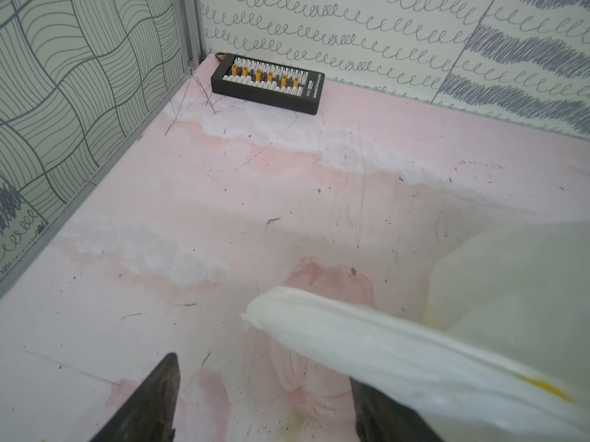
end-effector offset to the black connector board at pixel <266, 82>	Right: 0.3 cm, up: 8.8 cm, forward: 31.2 cm
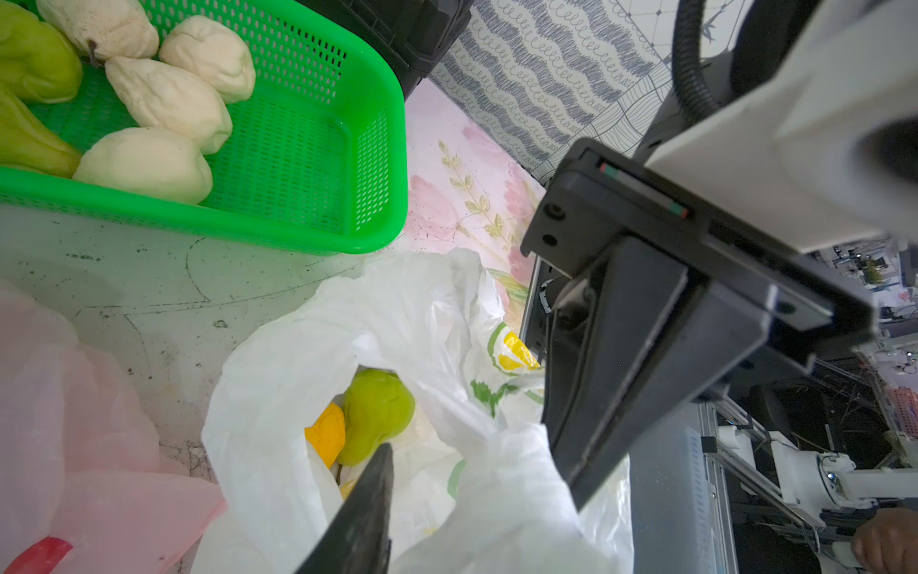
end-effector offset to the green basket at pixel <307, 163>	Left: 17.9 cm, up: 2.7 cm, forward: 35.4 cm
